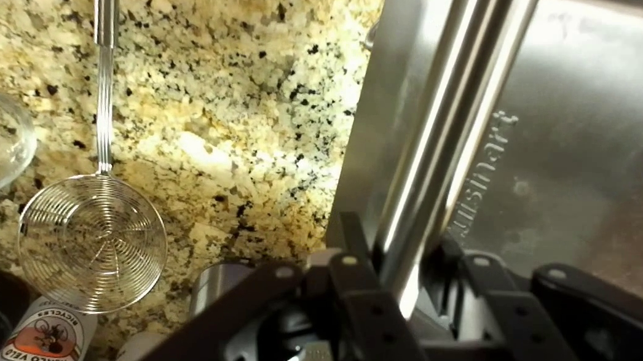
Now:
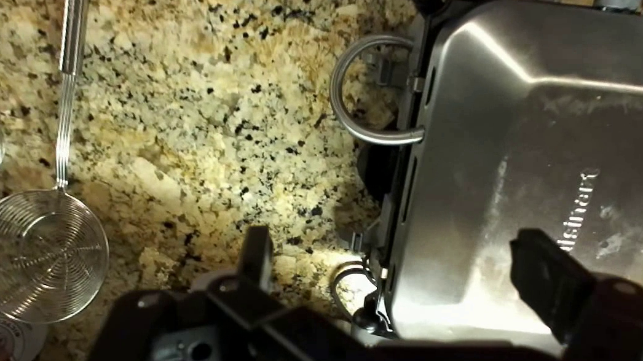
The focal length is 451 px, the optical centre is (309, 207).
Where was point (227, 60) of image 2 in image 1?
[281, 19]
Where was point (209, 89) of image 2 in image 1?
[262, 53]
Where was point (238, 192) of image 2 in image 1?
[292, 159]
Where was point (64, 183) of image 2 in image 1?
[108, 166]
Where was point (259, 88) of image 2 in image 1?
[316, 49]
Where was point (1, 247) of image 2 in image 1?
[38, 236]
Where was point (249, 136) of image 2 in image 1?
[304, 101]
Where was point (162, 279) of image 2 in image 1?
[214, 252]
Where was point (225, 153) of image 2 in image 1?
[279, 121]
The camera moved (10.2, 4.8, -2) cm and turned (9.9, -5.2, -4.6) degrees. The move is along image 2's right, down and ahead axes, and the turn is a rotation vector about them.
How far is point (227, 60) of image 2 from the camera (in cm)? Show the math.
Same point in image 1: (281, 19)
Lens distortion: small
With the camera's turn undone = (281, 19) rotated by (-9.9, 5.2, 4.6) degrees = (334, 105)
Disparity in x = 334 - 227 = 107 px
Pixels from centre = 334 - 309 = 25 px
Depth = (focal length × move right - pixels from centre × move ahead) / disparity = (451 × 10.2 - 25 × (-2)) / 107 = (4600.2 - (-50)) / 107 = 4650.2 / 107 = 43.5 cm
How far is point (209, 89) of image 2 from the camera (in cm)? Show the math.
Same point in image 1: (262, 53)
Lens distortion: small
With the camera's turn undone = (262, 53) rotated by (-9.9, 5.2, 4.6) degrees = (313, 135)
Disparity in x = 313 - 209 = 104 px
Pixels from centre = 313 - 309 = 4 px
Depth = (focal length × move right - pixels from centre × move ahead) / disparity = (451 × 10.2 - 4 × (-2)) / 104 = (4600.2 - (-8)) / 104 = 4608.2 / 104 = 44.3 cm
